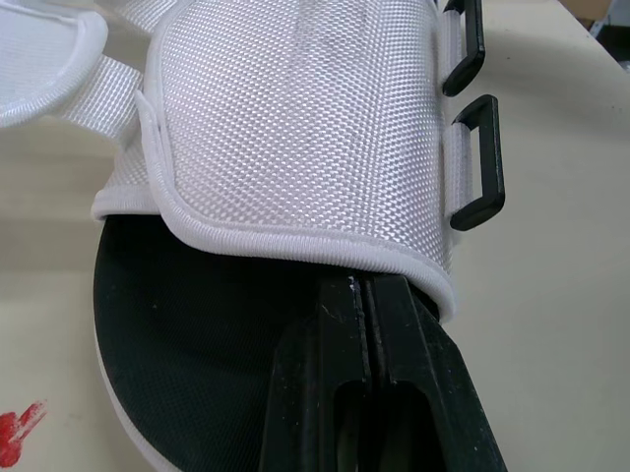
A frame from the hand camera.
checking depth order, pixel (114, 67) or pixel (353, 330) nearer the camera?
pixel (353, 330)
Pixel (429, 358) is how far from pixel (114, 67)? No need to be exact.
approximately 11 cm
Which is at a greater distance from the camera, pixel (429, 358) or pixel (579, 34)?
pixel (579, 34)
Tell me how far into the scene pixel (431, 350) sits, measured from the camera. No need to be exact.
approximately 6 cm
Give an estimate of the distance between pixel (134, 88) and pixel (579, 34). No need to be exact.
approximately 27 cm
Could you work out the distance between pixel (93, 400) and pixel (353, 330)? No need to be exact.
approximately 8 cm
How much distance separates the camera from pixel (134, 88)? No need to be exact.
approximately 11 cm
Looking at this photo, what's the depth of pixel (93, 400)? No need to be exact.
approximately 10 cm
